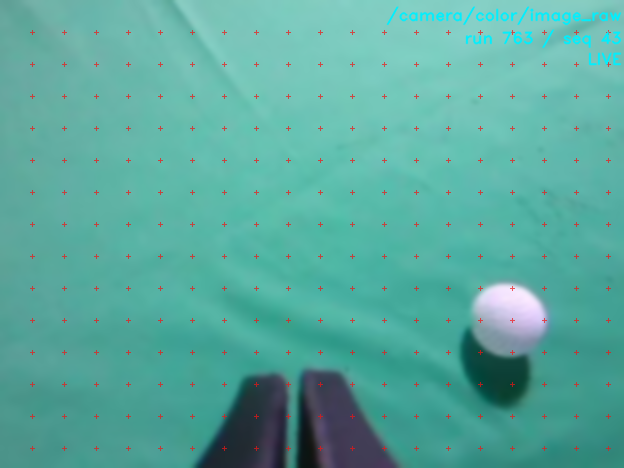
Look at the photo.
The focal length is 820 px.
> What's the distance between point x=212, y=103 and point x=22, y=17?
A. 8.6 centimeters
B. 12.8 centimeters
B.
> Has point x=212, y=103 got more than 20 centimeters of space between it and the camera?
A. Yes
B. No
A.
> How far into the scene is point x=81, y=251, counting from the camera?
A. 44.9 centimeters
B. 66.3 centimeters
A.
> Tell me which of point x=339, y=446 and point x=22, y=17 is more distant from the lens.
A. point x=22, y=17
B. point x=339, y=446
A.
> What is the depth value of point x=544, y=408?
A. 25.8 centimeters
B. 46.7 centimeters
B.
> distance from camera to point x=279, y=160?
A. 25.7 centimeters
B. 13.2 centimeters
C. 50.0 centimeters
C.
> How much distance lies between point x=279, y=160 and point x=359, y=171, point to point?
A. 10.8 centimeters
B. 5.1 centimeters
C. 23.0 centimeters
B.
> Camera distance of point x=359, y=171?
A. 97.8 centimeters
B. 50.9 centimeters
B.
